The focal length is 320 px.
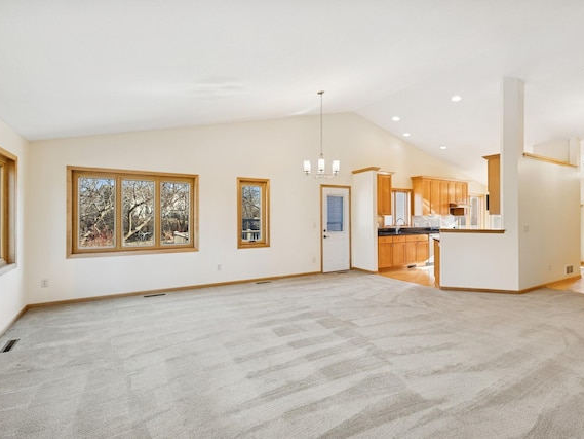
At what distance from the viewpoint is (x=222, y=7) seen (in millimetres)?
2038

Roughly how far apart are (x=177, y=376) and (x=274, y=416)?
963 mm

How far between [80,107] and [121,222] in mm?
2338

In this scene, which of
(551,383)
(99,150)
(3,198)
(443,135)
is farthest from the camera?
(443,135)

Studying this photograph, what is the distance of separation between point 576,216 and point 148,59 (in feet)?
26.0

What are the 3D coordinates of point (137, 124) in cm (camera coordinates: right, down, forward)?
(-223, -136, 463)

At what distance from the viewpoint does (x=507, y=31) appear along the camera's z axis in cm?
363

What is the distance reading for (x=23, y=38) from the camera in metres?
1.88

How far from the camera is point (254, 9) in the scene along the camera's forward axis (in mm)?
2158

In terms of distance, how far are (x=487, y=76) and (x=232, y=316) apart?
5332 mm

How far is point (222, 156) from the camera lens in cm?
593

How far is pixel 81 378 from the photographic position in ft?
8.31

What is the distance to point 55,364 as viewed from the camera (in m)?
2.79

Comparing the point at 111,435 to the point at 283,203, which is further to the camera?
the point at 283,203

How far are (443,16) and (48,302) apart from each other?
19.7 feet

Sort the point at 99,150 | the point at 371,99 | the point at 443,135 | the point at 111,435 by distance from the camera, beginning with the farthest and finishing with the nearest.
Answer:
the point at 443,135, the point at 371,99, the point at 99,150, the point at 111,435

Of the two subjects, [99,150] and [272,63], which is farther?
[99,150]

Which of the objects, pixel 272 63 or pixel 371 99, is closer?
pixel 272 63

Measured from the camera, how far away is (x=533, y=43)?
4.02 m

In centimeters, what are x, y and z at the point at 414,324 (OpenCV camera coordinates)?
(141, 121, 372)

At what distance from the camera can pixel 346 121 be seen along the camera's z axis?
751cm

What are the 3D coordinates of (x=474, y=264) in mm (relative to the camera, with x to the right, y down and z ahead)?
(3054, 755, 5375)

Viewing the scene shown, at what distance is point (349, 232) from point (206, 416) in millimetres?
5975
